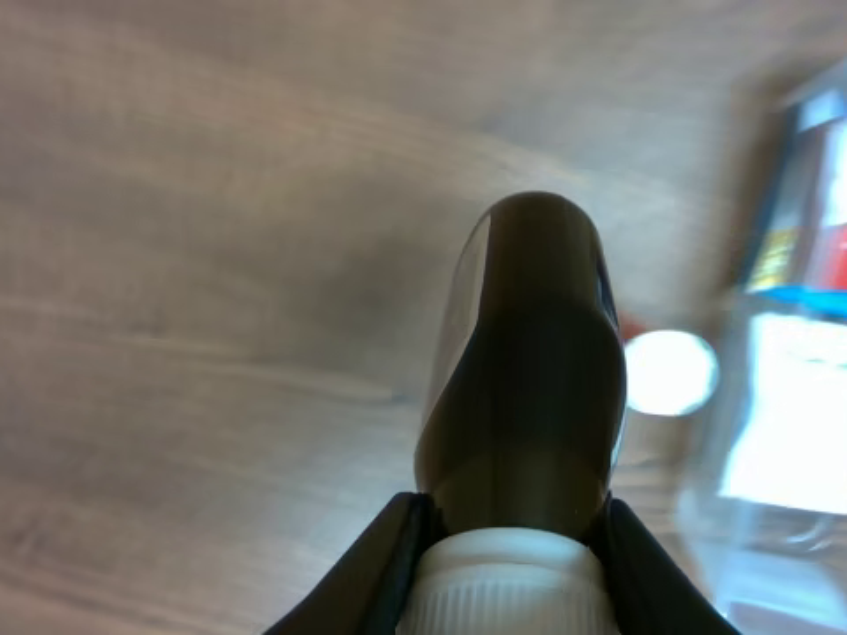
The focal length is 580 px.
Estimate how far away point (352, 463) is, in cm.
36.4
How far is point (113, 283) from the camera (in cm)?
33.9
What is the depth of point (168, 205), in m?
0.334
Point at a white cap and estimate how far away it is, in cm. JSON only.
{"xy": [510, 579], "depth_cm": 6.7}
